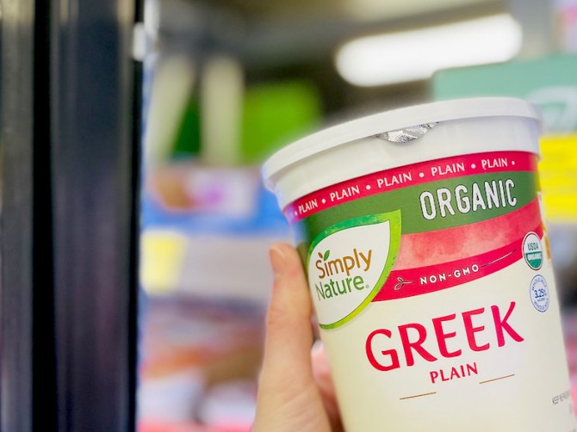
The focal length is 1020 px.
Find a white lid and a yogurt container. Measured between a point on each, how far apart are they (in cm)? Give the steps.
White lid: at (394, 124), depth ≈ 41.0 cm
Yogurt container: at (432, 292), depth ≈ 41.3 cm
Gap across the image ≈ 6.9 cm
Depth gap = 41.3 - 41.0 = 0.3 cm
Total distance = √(gap across the image² + depth gap²) = √(6.9² + 0.3²) = 6.9 cm
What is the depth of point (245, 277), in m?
0.730
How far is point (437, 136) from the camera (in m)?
0.414
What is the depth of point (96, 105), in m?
0.481
